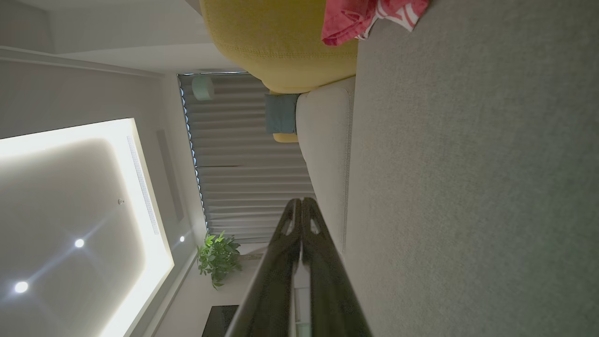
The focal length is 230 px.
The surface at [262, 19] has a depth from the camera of 1.5 ft.
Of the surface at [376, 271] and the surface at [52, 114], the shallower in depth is the surface at [376, 271].
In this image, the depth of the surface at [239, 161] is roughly 12.9 ft.
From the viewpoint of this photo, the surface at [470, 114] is 0.5 ft away.
